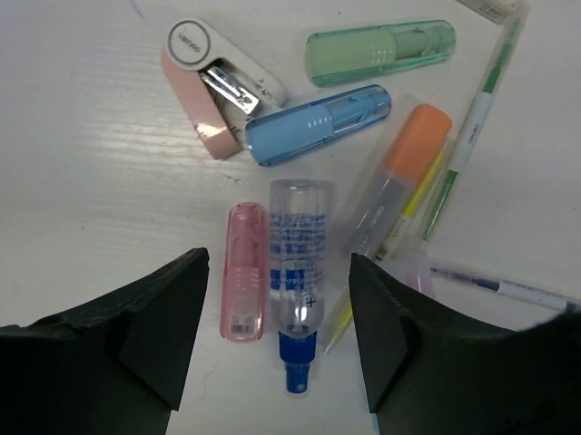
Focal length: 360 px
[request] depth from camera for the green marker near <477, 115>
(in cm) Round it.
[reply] 21 cm
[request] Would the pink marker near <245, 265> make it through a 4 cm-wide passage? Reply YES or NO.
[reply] YES
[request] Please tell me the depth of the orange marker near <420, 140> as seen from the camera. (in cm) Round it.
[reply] 20 cm
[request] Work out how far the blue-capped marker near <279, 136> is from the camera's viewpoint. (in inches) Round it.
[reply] 8 in
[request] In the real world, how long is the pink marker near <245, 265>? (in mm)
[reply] 83 mm
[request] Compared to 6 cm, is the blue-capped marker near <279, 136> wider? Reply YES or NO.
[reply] NO
